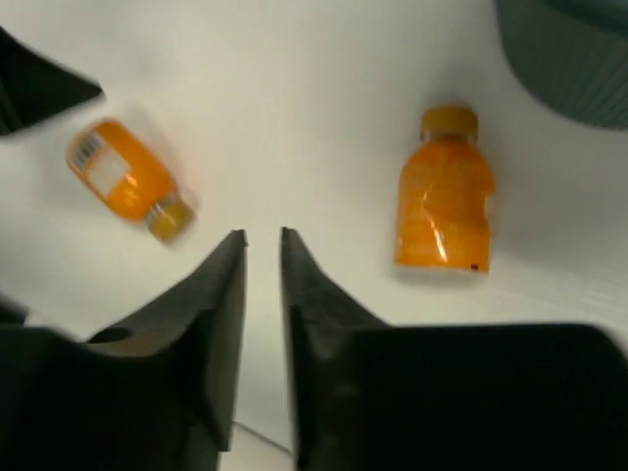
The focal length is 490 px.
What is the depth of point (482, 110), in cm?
36.9
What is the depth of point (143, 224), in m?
0.478
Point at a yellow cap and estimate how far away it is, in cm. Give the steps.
Location: (456, 121)
Endpoints: (423, 119), (477, 124)
Span in pixels = sqrt((477 - 423)^2 + (124 - 119)^2) = 54 px
Physical span: about 3.7 cm
Distance = focal length * physical span / span in pixels = 490 * 3.7 / 54 = 33.6 cm
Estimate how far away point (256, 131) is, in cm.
44.2
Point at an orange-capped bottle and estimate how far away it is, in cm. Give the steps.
Location: (112, 162)
Endpoints: (82, 132), (181, 231)
Span in pixels = sqrt((181 - 82)^2 + (231 - 132)^2) = 140 px
Physical span: about 12.3 cm
Distance = focal length * physical span / span in pixels = 490 * 12.3 / 140 = 43.0 cm
